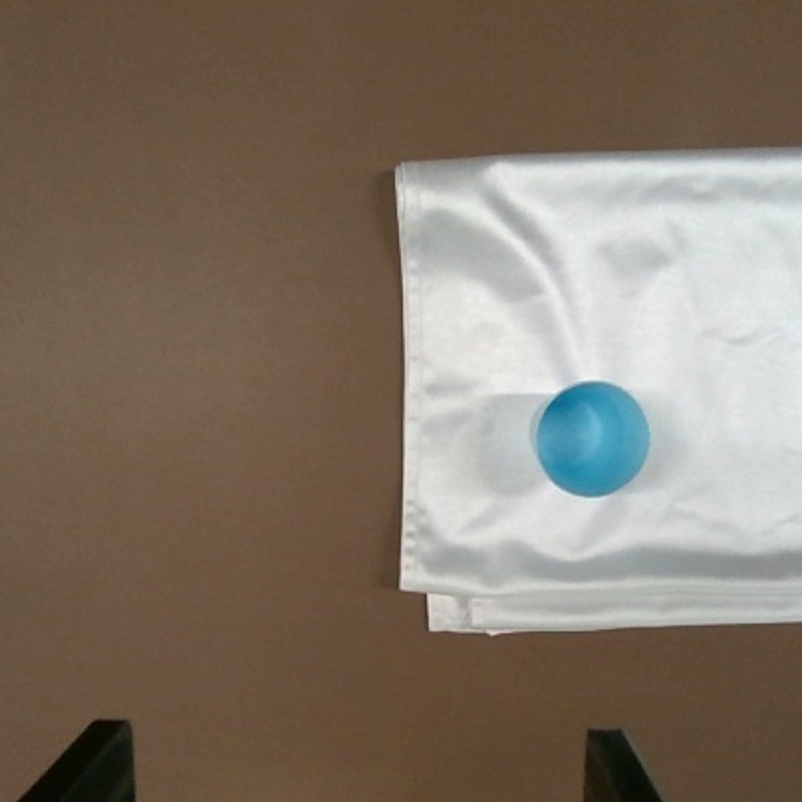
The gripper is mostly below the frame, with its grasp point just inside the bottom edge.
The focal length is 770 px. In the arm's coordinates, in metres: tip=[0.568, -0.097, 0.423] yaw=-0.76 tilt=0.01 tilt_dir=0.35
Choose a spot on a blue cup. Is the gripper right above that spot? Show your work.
Blue cup: pixel (590, 433)
Going straight down, the gripper lands at: (394, 511)
Gap right in the picture ≈ 0.128 m
Gap up in the picture ≈ 0.060 m
Picture right, in the arm's axes = (cos(yaw), sin(yaw)) = (cos(-0.76), sin(-0.76)) = (0.725, -0.689)
Picture up, in the arm's axes = (-sin(yaw), cos(yaw)) = (0.689, 0.725)
Move = gap right * picture right + gap up * picture up = 0.128 * (0.725, -0.689) + 0.060 * (0.689, 0.725) = (0.134, -0.045) m
Goal = tip + move = (0.568, -0.097) + (0.134, -0.045) = (0.702, -0.142) m
Length of the move = sqrt(0.134^2 + (-0.045)^2) = 0.141 m
Lined up (within 0.02 m)? 0.141 >= 0.02, so no
